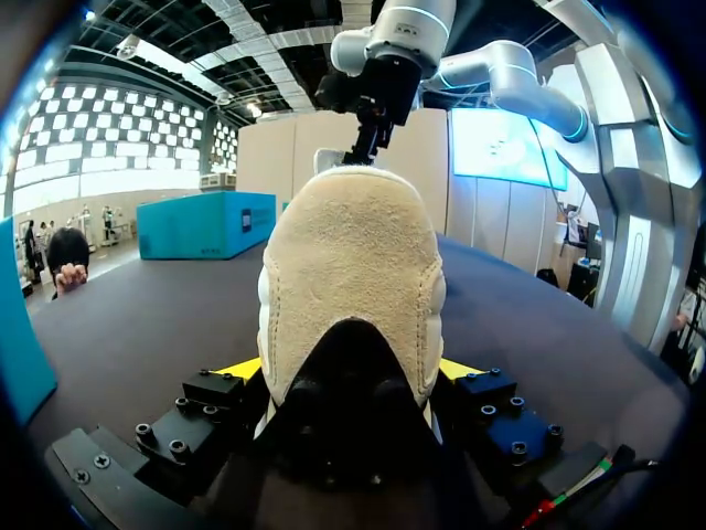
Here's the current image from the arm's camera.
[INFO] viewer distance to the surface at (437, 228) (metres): 2.168
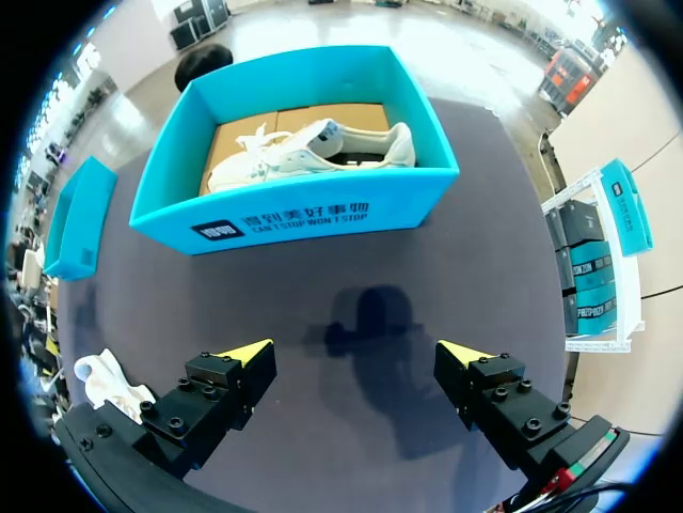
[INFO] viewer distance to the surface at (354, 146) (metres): 0.271
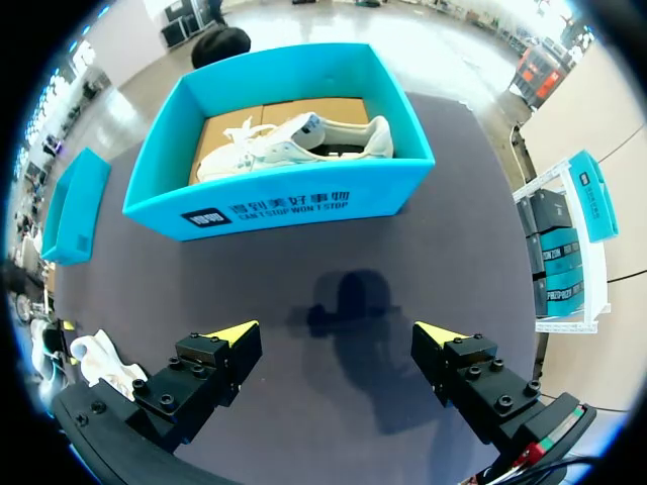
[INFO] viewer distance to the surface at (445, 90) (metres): 1.551
